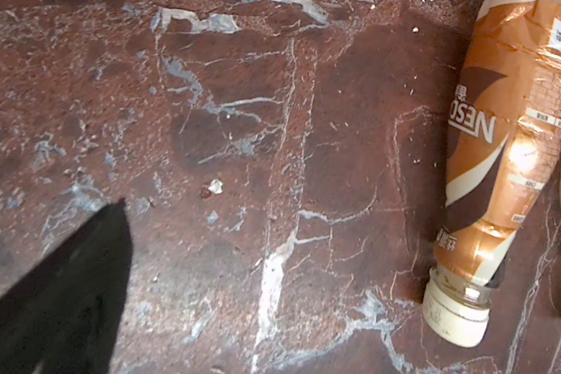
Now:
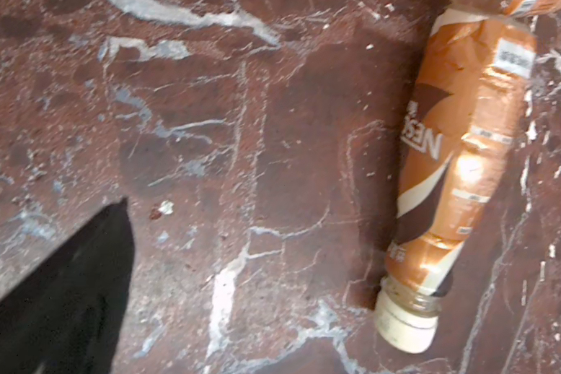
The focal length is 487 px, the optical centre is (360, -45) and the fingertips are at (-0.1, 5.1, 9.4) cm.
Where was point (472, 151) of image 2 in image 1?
[528, 134]
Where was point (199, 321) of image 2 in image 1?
[248, 307]
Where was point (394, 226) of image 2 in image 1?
[441, 215]
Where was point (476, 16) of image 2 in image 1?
out of view
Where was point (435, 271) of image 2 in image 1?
[490, 260]
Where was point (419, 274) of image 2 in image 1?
[472, 262]
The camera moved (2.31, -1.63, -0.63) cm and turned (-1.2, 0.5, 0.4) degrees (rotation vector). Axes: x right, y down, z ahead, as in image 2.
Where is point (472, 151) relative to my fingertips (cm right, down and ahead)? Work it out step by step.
Same point in image 1: (528, 134)
Lens distortion: small
Without the rotation = (528, 134) rotated by (1.2, -0.5, -0.4) degrees = (523, 121)
Disparity in x = 523 − 472 = 51 px
Pixels from centre = 523 − 360 = 163 px
Depth = (focal length × move right − pixels from centre × move ahead) / disparity = (487 × 2.31 − 163 × (-0.63)) / 51 = (1124.97 − (-102.69)) / 51 = 1227.66 / 51 = 24.1 cm
Right of the camera ≈ 5.5 cm
Down from the camera ≈ 9.1 cm
From the fingertips = (right, down, depth) − fingertips = (5.5, 9.1, 24.1) − (-0.1, 5.1, 9.4) = (5.6, 4.0, 14.7) cm
Would closing now pinch that exact spot? no
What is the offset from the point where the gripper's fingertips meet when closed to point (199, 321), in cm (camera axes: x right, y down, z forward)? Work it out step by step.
Same point in image 1: (248, 307)
Lens distortion: small
Without the rotation = (248, 307) rotated by (1.2, -0.5, -0.4) degrees = (248, 293)
Disparity in x = 248 − 199 = 49 px
Pixels from centre = 248 − 360 = -112 px
Depth = (focal length × move right − pixels from centre × move ahead) / disparity = (487 × 2.31 − (-112) × (-0.63)) / 49 = (1124.97 − 70.56) / 49 = 1054.41 / 49 = 21.5 cm
Right of the camera ≈ -7.1 cm
Down from the camera ≈ 15.2 cm
From the fingertips = (right, down, depth) − fingertips = (-7.1, 15.2, 21.5) − (-0.1, 5.1, 9.4) = (-7.0, 10.1, 12.1) cm
Would closing now pinch that exact spot? no
